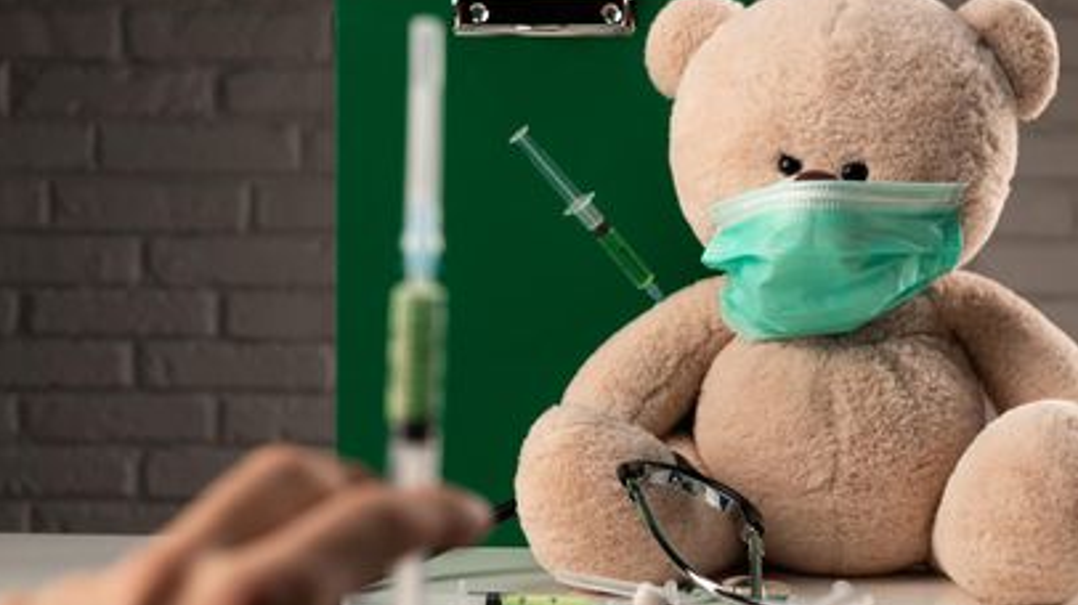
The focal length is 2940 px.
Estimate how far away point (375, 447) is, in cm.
174.5
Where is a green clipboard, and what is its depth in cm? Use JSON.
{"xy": [500, 197], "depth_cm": 173.1}
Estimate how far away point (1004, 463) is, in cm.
149.1
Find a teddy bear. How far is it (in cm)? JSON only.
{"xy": [845, 314], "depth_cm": 155.0}
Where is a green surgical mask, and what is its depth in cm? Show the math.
Pixel: (829, 253)
Opposite edges: (704, 264), (959, 224)
Apparent size = √((959 − 704)² + (264 − 224)²) = 258 px
Actual size ≈ 13.5 cm
Distance from the camera = focal length × actual size ÷ apparent size = 2940 × 13.5 ÷ 258 = 153.8 cm
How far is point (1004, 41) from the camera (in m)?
1.600
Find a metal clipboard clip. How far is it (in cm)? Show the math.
Pixel: (545, 9)
Opposite edges: (455, 6), (633, 9)
Apparent size = √((633 − 455)² + (9 − 6)²) = 178 px
Actual size ≈ 10.5 cm
Distance from the camera = focal length × actual size ÷ apparent size = 2940 × 10.5 ÷ 178 = 173.4 cm
